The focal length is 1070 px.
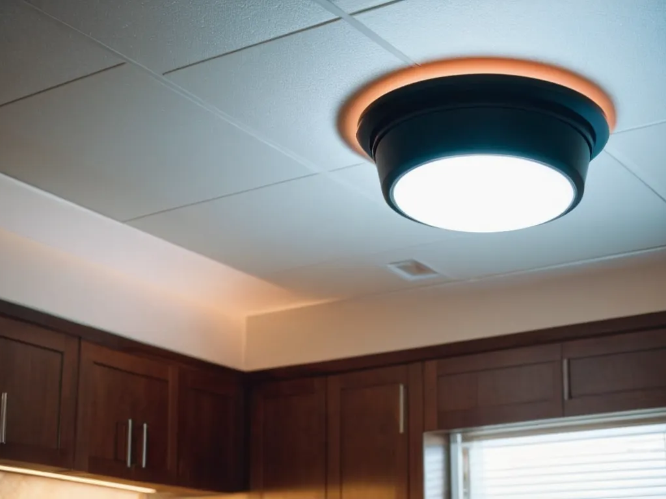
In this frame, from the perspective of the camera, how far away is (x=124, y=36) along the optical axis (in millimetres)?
2229

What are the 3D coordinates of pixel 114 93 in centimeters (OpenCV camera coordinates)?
(-51, -36, 247)

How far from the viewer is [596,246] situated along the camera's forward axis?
342cm

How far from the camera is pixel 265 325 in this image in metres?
4.37

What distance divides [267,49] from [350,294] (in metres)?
1.90

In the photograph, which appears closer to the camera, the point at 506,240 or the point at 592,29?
the point at 592,29

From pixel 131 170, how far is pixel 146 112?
0.38m

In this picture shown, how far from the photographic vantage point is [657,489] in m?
3.56

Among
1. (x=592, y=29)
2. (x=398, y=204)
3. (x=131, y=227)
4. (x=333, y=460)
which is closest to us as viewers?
(x=592, y=29)

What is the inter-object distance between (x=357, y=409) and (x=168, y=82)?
1932mm

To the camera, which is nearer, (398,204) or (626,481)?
(398,204)

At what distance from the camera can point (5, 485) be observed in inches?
147

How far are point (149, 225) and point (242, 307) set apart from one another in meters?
1.02

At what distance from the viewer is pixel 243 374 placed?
435 centimetres

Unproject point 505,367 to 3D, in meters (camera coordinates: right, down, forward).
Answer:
(0.60, 0.41, 3.75)

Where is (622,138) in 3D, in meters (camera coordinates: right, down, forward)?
(0.72, -0.28, 2.66)

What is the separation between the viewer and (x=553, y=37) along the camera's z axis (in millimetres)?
2211

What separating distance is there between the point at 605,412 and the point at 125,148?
1.79 m

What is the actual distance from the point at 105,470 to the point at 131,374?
0.36 metres

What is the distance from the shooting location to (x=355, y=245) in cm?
348

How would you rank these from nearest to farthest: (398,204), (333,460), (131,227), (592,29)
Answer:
(592,29), (398,204), (131,227), (333,460)

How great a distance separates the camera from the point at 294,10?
83.7 inches

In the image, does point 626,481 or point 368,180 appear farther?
point 626,481
